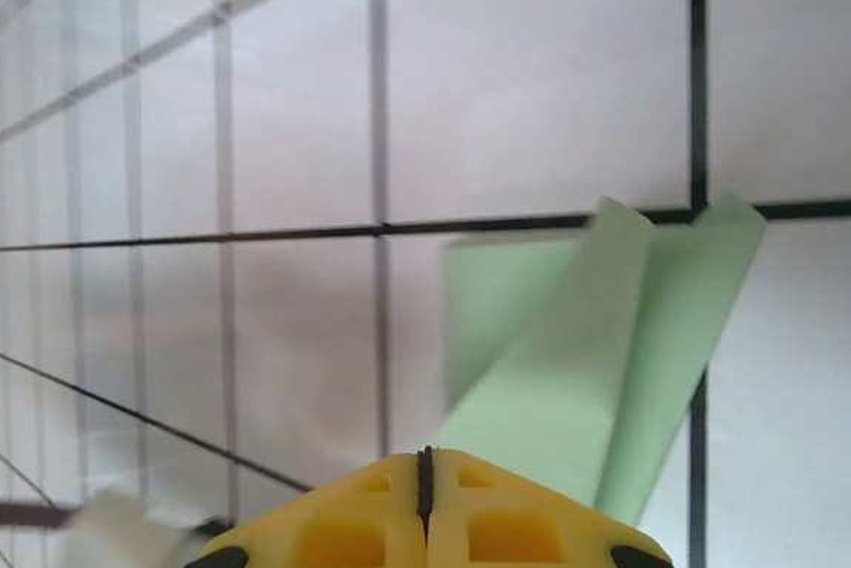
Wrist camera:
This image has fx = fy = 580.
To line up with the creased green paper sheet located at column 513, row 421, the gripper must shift right.
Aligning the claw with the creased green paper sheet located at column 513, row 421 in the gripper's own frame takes 0.025 m to the right and 0.036 m down.
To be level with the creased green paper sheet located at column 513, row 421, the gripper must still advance 0.058 m.
